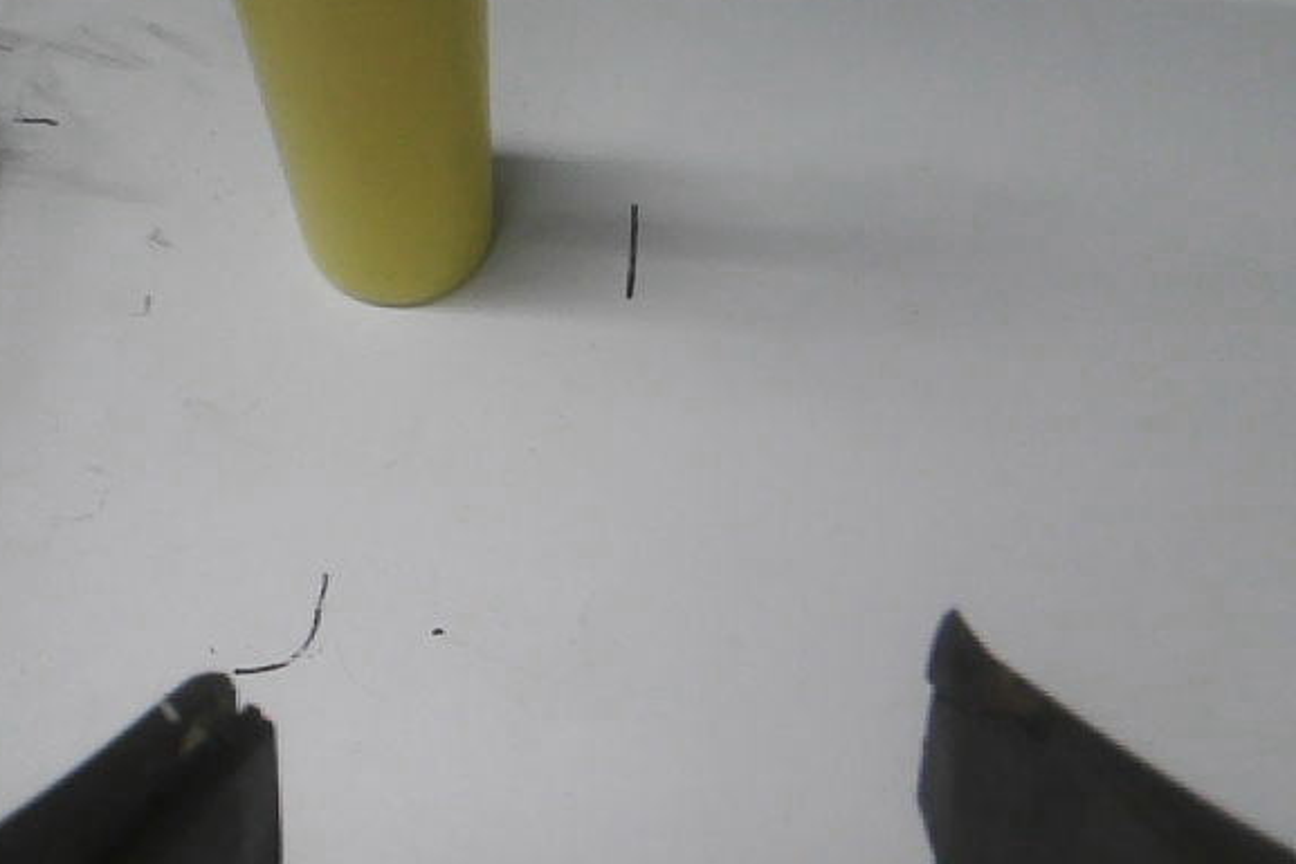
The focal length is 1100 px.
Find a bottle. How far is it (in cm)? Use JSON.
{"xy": [364, 21], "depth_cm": 24.6}
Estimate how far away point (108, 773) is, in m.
0.090
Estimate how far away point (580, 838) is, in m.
0.292
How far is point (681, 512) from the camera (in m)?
0.333
